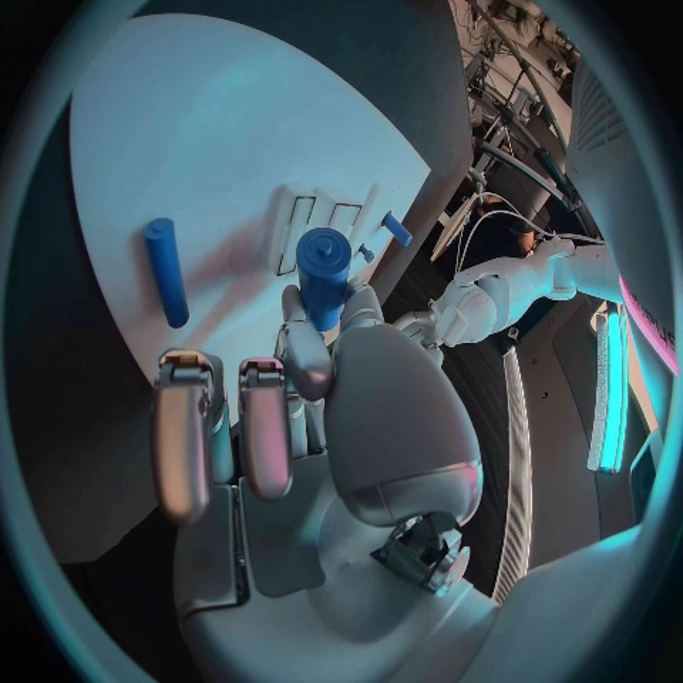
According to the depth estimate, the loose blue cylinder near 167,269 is 68 millimetres from the camera.
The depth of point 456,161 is 311 millimetres.
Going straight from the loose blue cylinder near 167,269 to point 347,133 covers 135 millimetres.
